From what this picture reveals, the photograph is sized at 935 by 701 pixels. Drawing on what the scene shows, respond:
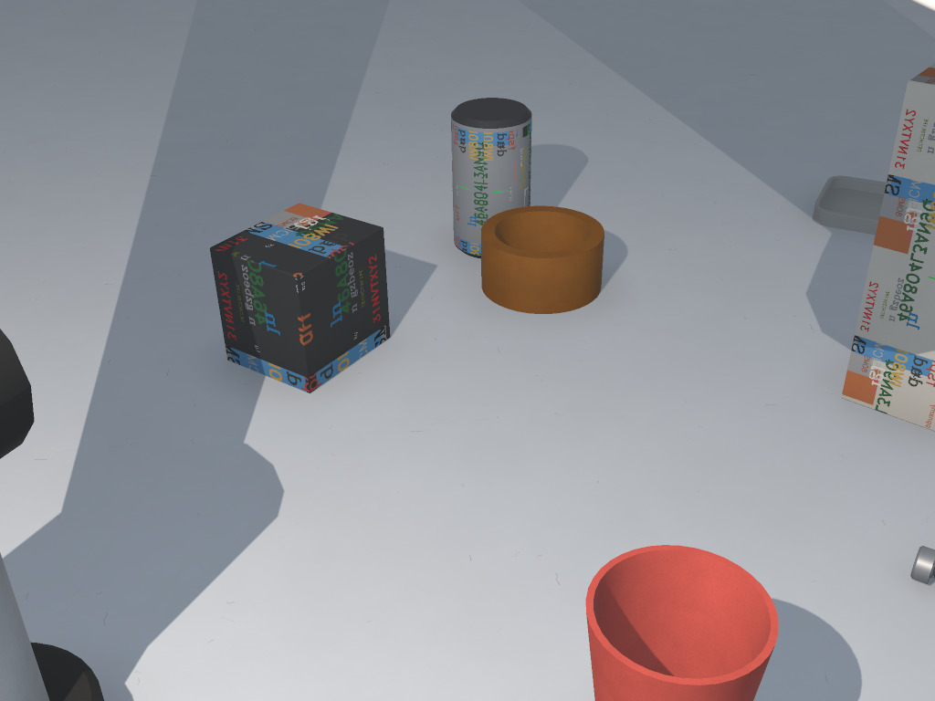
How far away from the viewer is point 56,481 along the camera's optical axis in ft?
2.087

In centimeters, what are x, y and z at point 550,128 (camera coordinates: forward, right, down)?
(116.2, 9.2, -24.9)

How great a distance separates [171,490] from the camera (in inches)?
24.69

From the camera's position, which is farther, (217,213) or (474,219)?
(217,213)

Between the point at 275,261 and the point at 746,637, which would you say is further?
the point at 275,261

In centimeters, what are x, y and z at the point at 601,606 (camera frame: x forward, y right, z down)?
(42.9, 5.5, 10.6)

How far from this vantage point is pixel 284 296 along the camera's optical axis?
0.682 m

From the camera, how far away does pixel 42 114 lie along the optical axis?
122.7cm

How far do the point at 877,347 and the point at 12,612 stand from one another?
52.3cm

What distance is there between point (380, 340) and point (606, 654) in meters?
0.408

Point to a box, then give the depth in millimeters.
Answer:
[302,295], 676 millimeters

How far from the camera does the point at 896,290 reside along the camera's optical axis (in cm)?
64.3

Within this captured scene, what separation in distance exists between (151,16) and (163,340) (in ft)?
3.351

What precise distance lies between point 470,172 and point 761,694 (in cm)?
48.8

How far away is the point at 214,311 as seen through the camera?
81.5 cm

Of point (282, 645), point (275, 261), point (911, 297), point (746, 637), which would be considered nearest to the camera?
point (746, 637)

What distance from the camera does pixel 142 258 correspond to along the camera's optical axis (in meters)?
0.896

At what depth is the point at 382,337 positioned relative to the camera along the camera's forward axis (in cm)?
76.7
